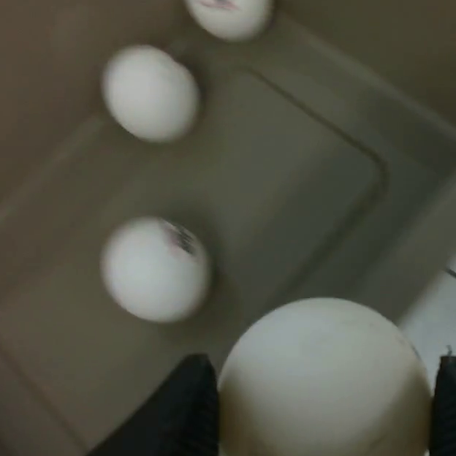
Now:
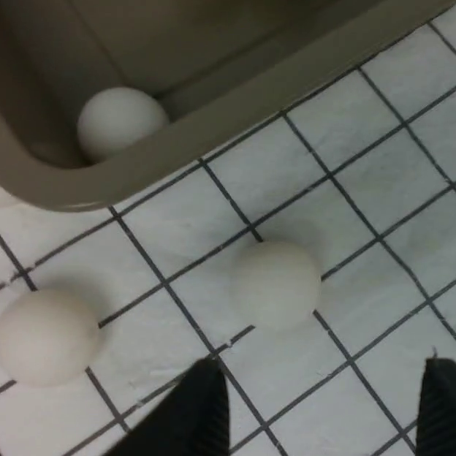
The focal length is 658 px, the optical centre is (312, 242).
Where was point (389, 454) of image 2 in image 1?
out of view
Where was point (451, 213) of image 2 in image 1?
out of view
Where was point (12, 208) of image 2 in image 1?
out of view
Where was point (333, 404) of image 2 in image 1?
out of view
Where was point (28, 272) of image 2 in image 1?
out of view
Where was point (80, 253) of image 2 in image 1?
out of view
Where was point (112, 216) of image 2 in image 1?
out of view
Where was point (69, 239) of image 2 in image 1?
out of view
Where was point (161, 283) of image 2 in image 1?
out of view
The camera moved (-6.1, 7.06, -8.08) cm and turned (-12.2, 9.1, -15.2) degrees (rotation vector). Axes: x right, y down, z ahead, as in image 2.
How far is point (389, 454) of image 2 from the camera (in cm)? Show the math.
Match in image 1: out of view, so can't triangulate
Depth by eye ≈ 29.2 cm
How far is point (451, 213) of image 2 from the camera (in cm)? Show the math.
Match in image 1: out of view, so can't triangulate
Depth by eye ≈ 32.6 cm
